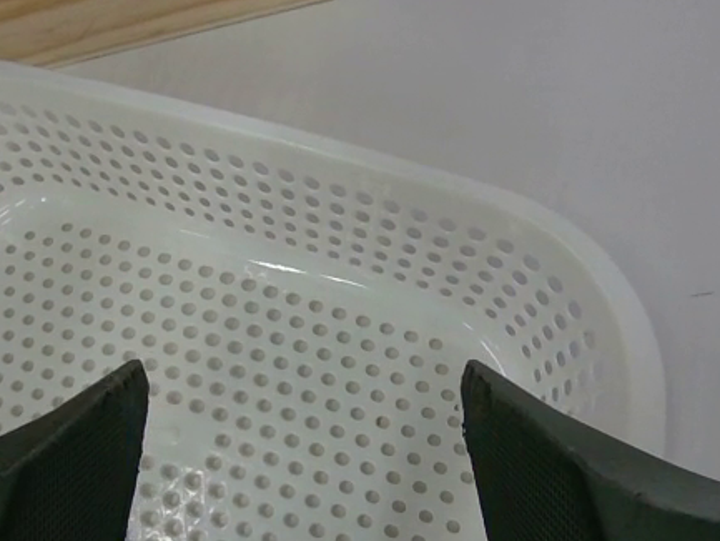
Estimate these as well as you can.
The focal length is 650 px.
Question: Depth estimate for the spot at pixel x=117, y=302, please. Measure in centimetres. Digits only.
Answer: 31.8

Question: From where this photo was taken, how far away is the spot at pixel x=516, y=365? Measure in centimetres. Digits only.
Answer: 29.2

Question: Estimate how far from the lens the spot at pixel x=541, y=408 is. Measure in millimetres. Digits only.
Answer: 115

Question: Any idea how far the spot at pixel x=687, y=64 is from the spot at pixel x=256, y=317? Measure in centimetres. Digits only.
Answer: 27.1

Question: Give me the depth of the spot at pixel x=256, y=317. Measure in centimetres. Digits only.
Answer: 31.3

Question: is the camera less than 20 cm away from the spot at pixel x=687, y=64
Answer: no

